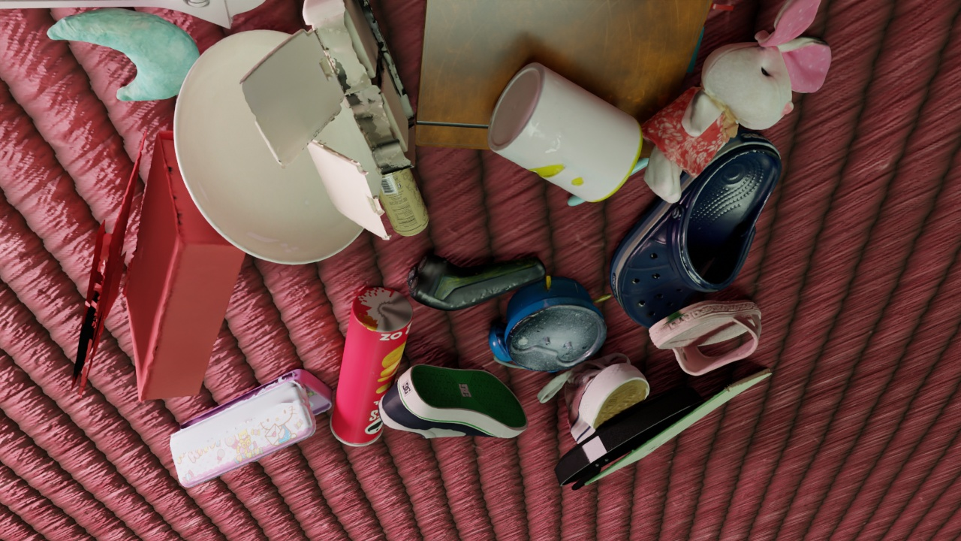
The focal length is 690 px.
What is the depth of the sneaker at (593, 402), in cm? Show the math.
Edges: (568, 424), (643, 374)
Actual size parallel to the image plane ≈ 11.6 cm
Size in the image = √((643 − 568)² + (424 − 374)²) = 90 px
Depth = focal length × actual size ÷ size in the image = 690 × 11.6 ÷ 90 = 88.9 cm
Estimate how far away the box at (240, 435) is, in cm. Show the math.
Edges: (174, 466), (330, 390)
Actual size parallel to the image plane ≈ 22.0 cm
Size in the image = √((330 − 174)² + (466 − 390)²) = 174 px
Depth = focal length × actual size ÷ size in the image = 690 × 22.0 ÷ 174 = 87.2 cm
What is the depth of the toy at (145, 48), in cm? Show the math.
Edges: (50, 38), (192, 38)
Actual size parallel to the image plane ≈ 10.9 cm
Size in the image = 192 − 50 = 142 px
Depth = focal length × actual size ÷ size in the image = 690 × 10.9 ÷ 142 = 53.0 cm
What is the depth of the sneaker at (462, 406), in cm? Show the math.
Edges: (379, 409), (523, 409)
Actual size parallel to the image plane ≈ 18.1 cm
Size in the image = 523 − 379 = 144 px
Depth = focal length × actual size ÷ size in the image = 690 × 18.1 ÷ 144 = 86.7 cm
